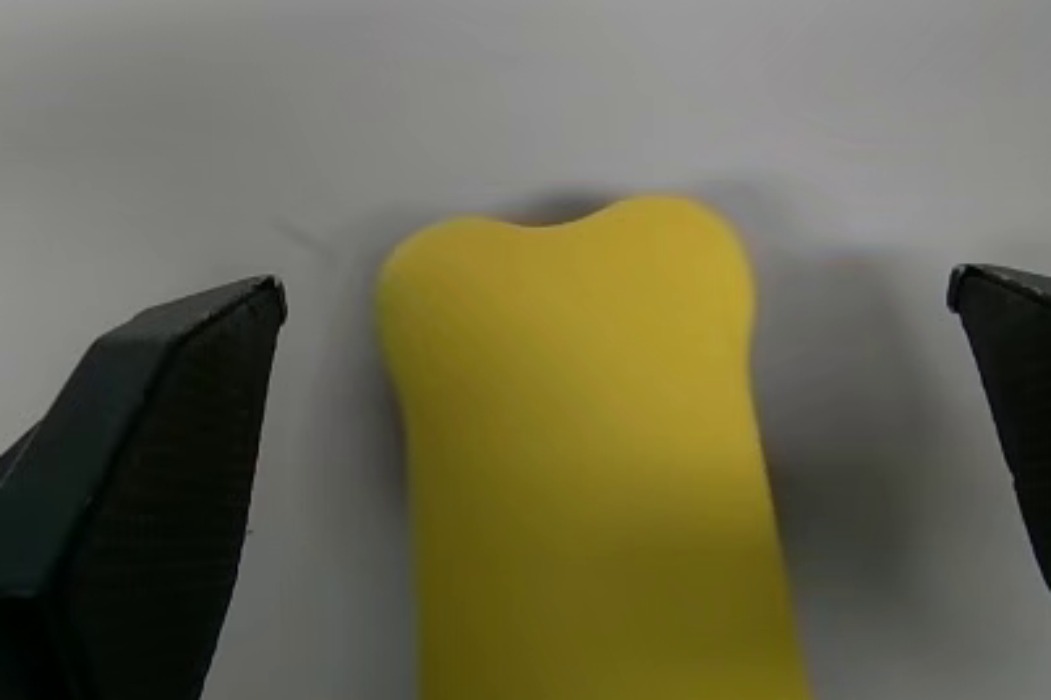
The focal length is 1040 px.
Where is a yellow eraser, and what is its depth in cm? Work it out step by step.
Position in the image: (610, 646)
Edge pixels: (413, 540), (773, 516)
Span in pixels = sqrt((773 - 413)^2 + (540 - 516)^2) = 361 px
Physical span ≈ 3.4 cm
Depth = focal length * physical span / span in pixels = 1040 * 3.4 / 361 = 9.8 cm
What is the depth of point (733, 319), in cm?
10.5
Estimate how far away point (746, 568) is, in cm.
9.3
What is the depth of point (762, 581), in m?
0.093
